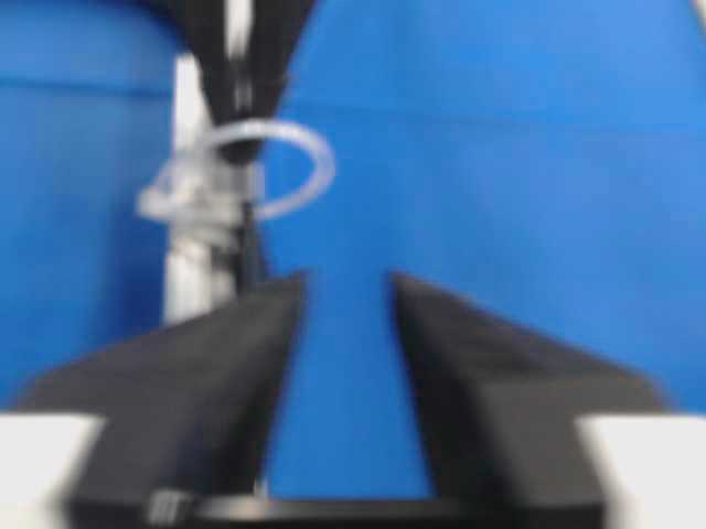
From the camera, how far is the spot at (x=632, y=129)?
Approximately 35.7 cm.

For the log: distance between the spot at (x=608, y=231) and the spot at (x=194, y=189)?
My estimate is 18.7 cm.

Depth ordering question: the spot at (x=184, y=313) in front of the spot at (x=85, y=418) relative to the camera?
No.

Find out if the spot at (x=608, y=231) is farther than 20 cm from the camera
Yes.

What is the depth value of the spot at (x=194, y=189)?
It's about 24.4 cm away.

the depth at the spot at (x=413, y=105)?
About 33.5 cm.

